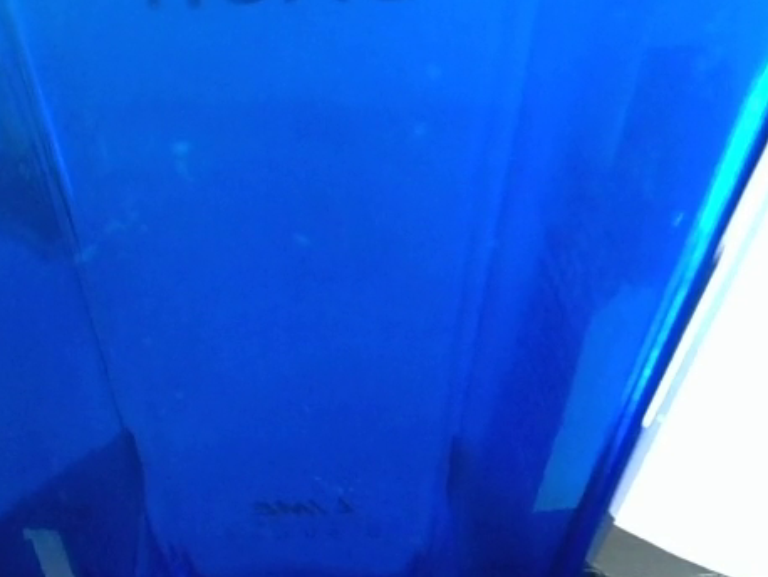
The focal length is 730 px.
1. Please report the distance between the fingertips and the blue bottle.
0.098 meters.
